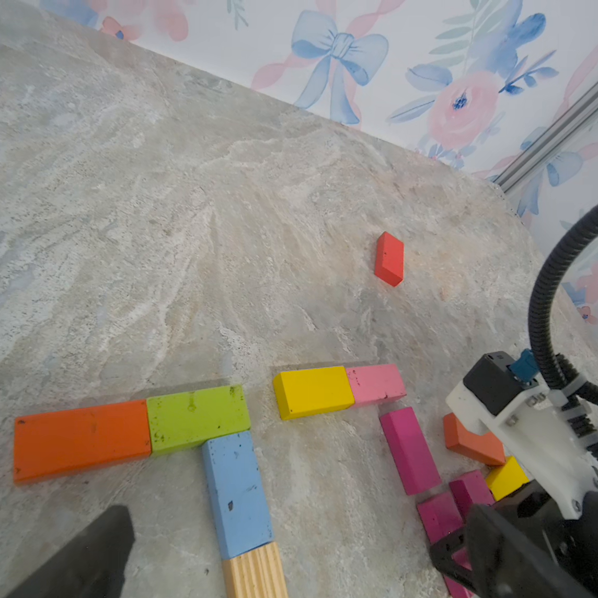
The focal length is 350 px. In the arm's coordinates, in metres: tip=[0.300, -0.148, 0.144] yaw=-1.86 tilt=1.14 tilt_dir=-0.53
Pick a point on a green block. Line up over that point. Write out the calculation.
Green block: pixel (197, 417)
Where the gripper would land: (192, 550)
Error right in the picture: about -0.012 m
Error up in the picture: about 0.061 m
Picture right, in the arm's axes = (cos(yaw), sin(yaw)) = (cos(-1.86), sin(-1.86)) = (-0.285, -0.958)
Picture up, in the arm's axes = (-sin(yaw), cos(yaw)) = (0.958, -0.285)
Move = error right * picture right + error up * picture up = -0.012 * (-0.285, -0.958) + 0.061 * (0.958, -0.285) = (0.062, -0.006) m
New position = tip + move = (0.300, -0.148) + (0.062, -0.006) = (0.362, -0.154) m
Distance to move = sqrt(0.062^2 + (-0.006)^2) = 0.062 m
Lined up to begin with (within 0.02 m)? 0.062 >= 0.02, so no
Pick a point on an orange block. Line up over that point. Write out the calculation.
Orange block: pixel (82, 439)
Where the gripper would land: (192, 550)
Error right in the picture: about -0.066 m
Error up in the picture: about 0.043 m
Picture right, in the arm's axes = (cos(yaw), sin(yaw)) = (cos(-1.86), sin(-1.86)) = (-0.285, -0.958)
Picture up, in the arm's axes = (-sin(yaw), cos(yaw)) = (0.958, -0.285)
Move = error right * picture right + error up * picture up = -0.066 * (-0.285, -0.958) + 0.043 * (0.958, -0.285) = (0.060, 0.051) m
New position = tip + move = (0.300, -0.148) + (0.060, 0.051) = (0.360, -0.097) m
Distance to move = sqrt(0.060^2 + 0.051^2) = 0.079 m
Lined up to begin with (within 0.02 m)? 0.079 >= 0.02, so no
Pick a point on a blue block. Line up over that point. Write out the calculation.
Blue block: pixel (238, 494)
Where the gripper would land: (192, 550)
Error right in the picture: about 0.018 m
Error up in the picture: about 0.025 m
Picture right, in the arm's axes = (cos(yaw), sin(yaw)) = (cos(-1.86), sin(-1.86)) = (-0.285, -0.958)
Picture up, in the arm's axes = (-sin(yaw), cos(yaw)) = (0.958, -0.285)
Move = error right * picture right + error up * picture up = 0.018 * (-0.285, -0.958) + 0.025 * (0.958, -0.285) = (0.019, -0.024) m
New position = tip + move = (0.300, -0.148) + (0.019, -0.024) = (0.319, -0.172) m
Distance to move = sqrt(0.019^2 + (-0.024)^2) = 0.031 m
Lined up to begin with (within 0.02 m)? 0.031 >= 0.02, so no
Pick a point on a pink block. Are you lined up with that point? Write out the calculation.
Pink block: pixel (376, 383)
Where the gripper would land: (192, 550)
Error right in the picture: about 0.126 m
Error up in the picture: about 0.112 m
Picture right, in the arm's axes = (cos(yaw), sin(yaw)) = (cos(-1.86), sin(-1.86)) = (-0.285, -0.958)
Picture up, in the arm's axes = (-sin(yaw), cos(yaw)) = (0.958, -0.285)
Move = error right * picture right + error up * picture up = 0.126 * (-0.285, -0.958) + 0.112 * (0.958, -0.285) = (0.071, -0.153) m
New position = tip + move = (0.300, -0.148) + (0.071, -0.153) = (0.371, -0.301) m
Distance to move = sqrt(0.071^2 + (-0.153)^2) = 0.169 m
Lined up (within 0.02 m)? 0.169 >= 0.02, so no
